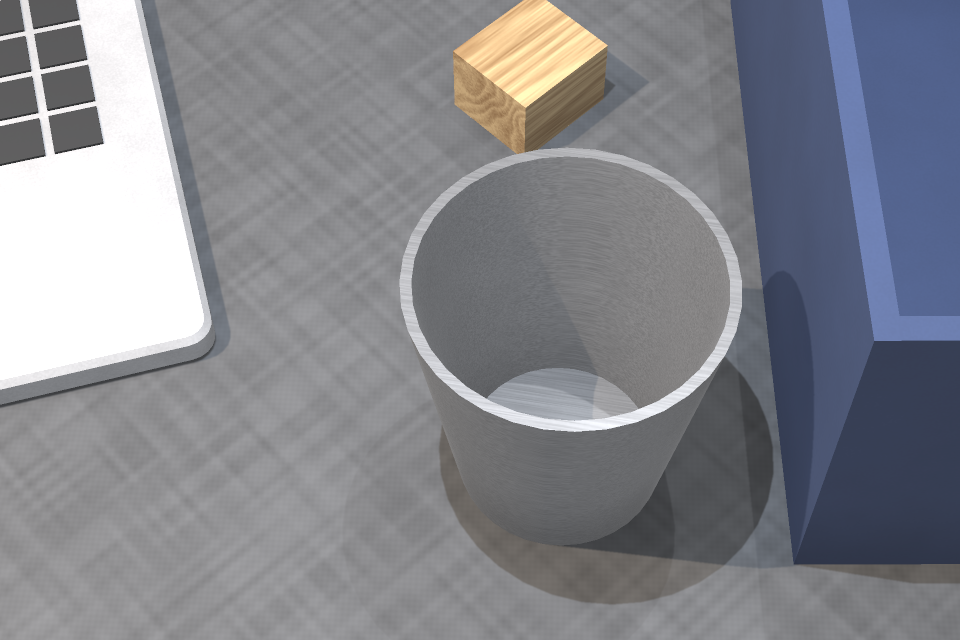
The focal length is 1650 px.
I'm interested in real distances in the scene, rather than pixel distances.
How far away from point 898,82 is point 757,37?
0.212 ft

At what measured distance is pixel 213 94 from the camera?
1.866 ft

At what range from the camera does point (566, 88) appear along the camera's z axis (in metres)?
0.541

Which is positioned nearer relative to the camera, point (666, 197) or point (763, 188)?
point (666, 197)

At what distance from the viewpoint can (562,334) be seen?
49.1 centimetres

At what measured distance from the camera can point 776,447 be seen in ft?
1.614

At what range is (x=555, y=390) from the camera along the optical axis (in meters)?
0.499

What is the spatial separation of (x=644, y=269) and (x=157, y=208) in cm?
16.5

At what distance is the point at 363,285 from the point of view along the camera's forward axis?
525 mm

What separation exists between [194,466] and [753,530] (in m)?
0.165

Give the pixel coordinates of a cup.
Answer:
(568, 332)

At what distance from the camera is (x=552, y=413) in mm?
494

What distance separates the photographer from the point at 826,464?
0.424 m

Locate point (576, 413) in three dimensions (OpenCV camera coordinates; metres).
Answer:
(0.029, 0.028, 0.494)

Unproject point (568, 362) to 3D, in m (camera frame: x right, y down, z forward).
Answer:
(0.027, 0.013, 0.501)

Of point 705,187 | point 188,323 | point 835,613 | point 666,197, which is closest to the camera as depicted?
point 666,197

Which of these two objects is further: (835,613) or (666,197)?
(835,613)

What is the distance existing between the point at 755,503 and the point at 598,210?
3.99 inches
